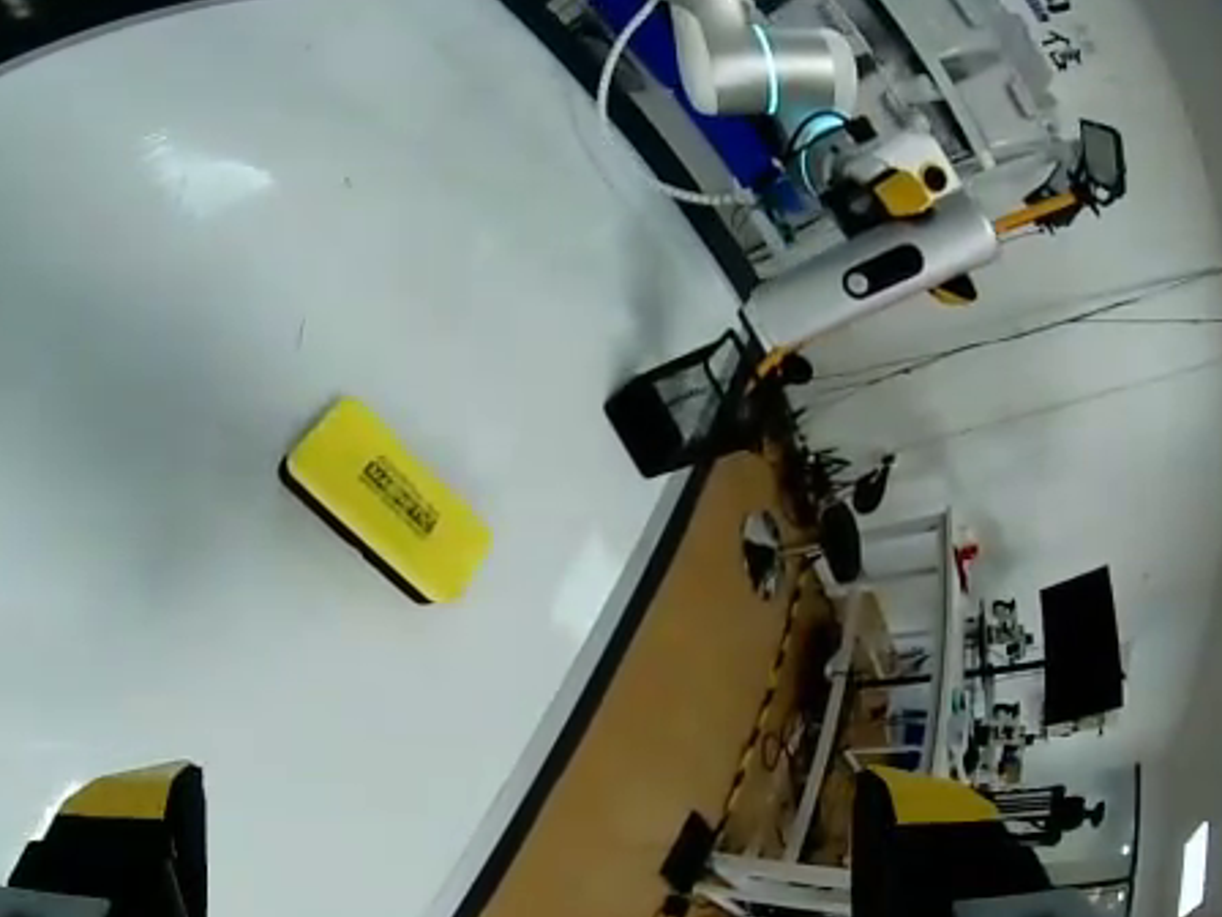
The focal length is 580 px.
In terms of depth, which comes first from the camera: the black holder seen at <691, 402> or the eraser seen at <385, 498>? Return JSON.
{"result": "eraser"}

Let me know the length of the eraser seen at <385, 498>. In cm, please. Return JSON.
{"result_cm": 11.3}

